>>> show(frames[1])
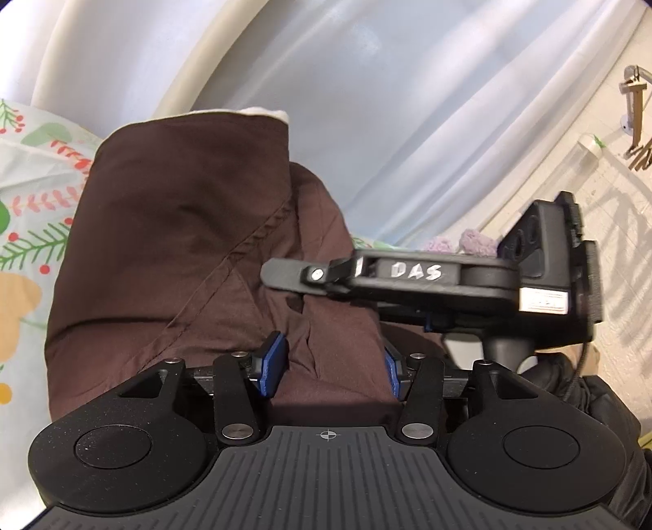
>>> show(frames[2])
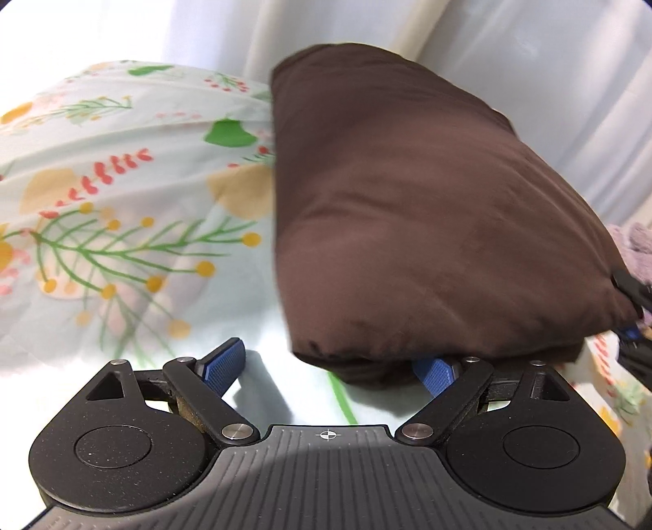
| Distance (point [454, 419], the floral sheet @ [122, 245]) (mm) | 208 |
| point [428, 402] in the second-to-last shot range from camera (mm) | 71 |
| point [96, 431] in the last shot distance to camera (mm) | 48 |
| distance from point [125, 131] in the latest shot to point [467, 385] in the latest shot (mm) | 361 |
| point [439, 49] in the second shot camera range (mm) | 386 |
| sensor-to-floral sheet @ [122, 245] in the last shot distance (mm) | 171 |
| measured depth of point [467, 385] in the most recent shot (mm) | 78 |
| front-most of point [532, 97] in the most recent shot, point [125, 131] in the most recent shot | point [125, 131] in the most recent shot |
